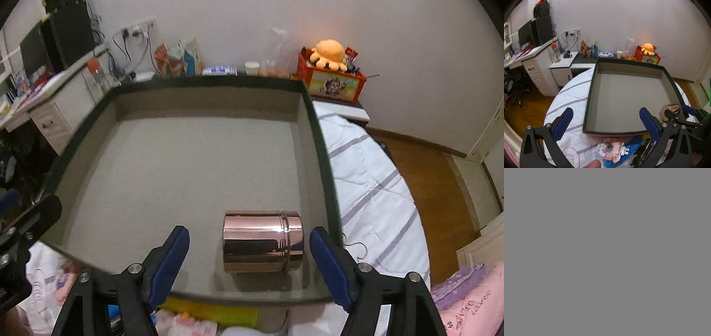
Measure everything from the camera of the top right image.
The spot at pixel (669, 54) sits 99.6 cm from the camera.
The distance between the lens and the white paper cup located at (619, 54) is 98.4 cm.
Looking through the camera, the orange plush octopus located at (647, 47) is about 82.4 cm away.
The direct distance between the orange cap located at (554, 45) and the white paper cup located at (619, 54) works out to 83.1 cm.
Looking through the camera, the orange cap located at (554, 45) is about 69.9 cm away.
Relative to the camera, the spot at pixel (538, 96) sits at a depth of 100.3 cm.
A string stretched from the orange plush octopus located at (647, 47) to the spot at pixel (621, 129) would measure 100.5 cm.
